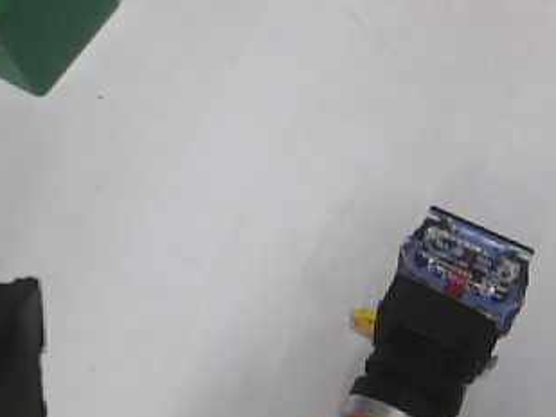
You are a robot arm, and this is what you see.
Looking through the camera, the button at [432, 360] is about 23.8 cm away.
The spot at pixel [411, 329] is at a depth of 24.1 cm.
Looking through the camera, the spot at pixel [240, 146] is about 28.9 cm away.
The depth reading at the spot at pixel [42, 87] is 29.4 cm.
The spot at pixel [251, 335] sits 26.5 cm from the camera.
